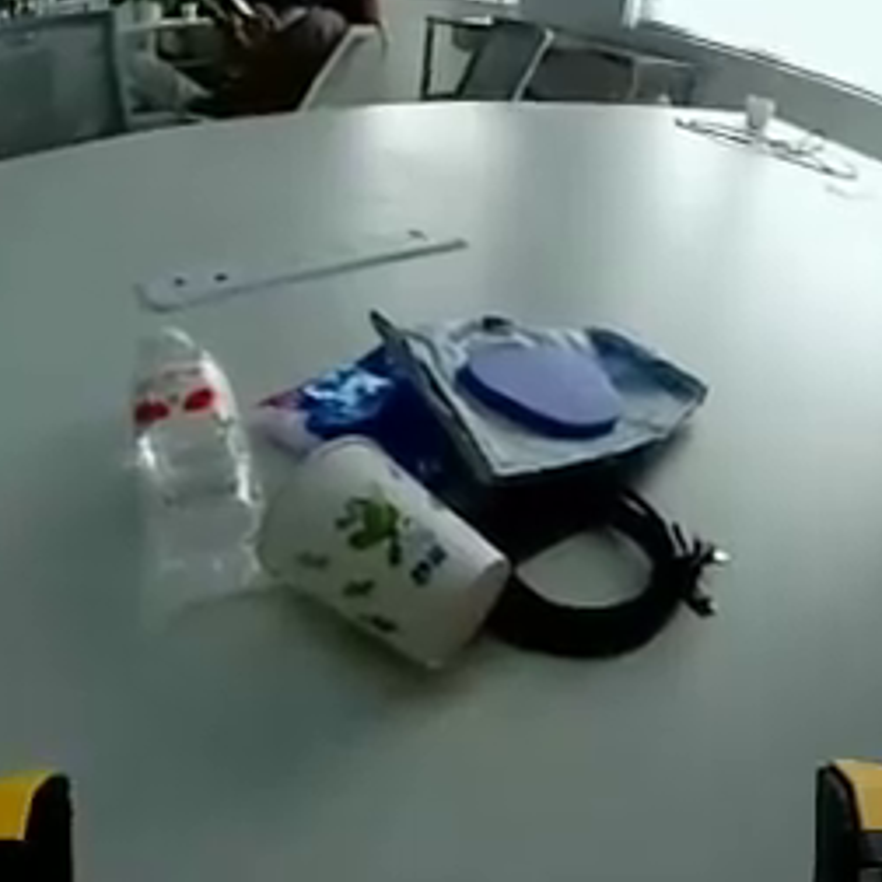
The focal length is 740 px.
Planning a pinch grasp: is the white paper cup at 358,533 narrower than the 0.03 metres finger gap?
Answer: No.
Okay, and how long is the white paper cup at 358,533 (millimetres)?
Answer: Looks like 93 millimetres.
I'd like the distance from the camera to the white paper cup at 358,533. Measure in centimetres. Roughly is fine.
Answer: Looks like 27 centimetres.
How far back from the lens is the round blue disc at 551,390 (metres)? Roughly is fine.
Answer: About 0.40 metres.
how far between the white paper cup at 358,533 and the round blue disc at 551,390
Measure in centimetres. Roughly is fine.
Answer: Somewhere around 17 centimetres.
